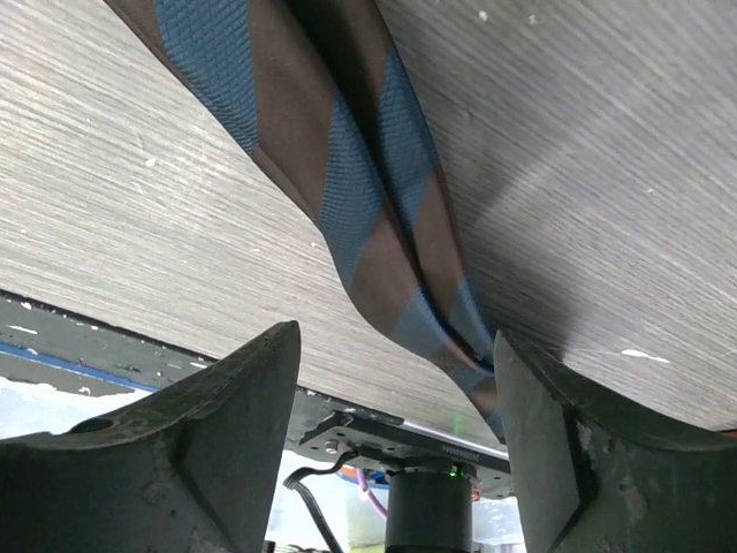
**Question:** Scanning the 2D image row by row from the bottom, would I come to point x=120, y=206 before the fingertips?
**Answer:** no

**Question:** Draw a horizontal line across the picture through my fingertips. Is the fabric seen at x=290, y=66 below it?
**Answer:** no

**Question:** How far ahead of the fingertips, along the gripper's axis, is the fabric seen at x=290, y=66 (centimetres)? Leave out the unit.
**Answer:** 3.0

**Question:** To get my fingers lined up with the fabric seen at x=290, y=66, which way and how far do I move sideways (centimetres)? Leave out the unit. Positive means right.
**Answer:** -2.4

